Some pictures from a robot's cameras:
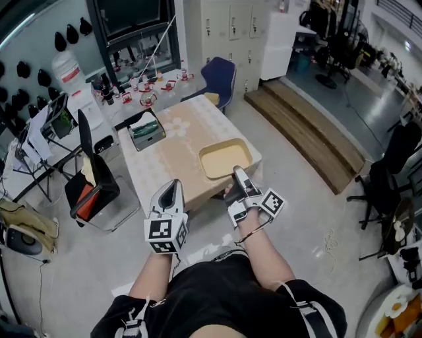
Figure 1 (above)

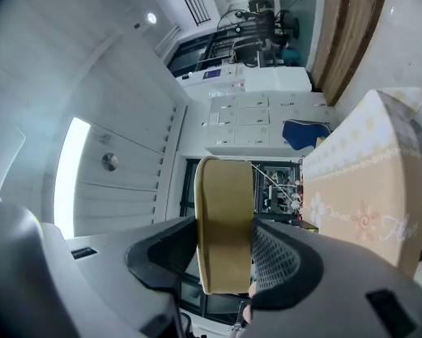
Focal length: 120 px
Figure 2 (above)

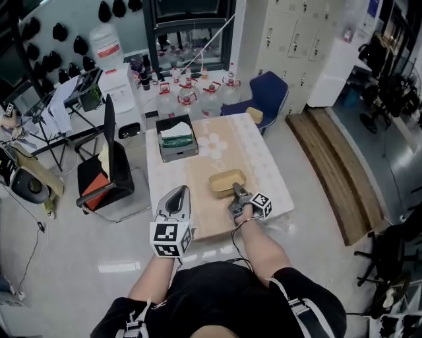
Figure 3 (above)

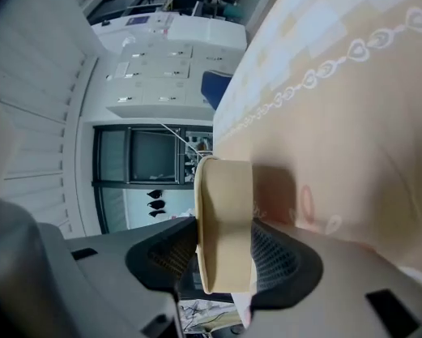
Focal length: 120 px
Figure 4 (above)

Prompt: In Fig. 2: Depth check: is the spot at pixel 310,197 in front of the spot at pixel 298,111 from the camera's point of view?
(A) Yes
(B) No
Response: A

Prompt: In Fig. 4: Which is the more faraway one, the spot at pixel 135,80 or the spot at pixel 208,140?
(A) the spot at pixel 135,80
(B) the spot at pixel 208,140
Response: B

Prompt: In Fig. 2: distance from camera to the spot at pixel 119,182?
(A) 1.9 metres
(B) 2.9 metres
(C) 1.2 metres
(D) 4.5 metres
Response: A

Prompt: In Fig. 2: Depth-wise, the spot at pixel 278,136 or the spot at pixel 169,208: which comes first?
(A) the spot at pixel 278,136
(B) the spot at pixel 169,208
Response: A

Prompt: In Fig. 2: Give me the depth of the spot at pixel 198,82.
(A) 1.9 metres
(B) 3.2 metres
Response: B

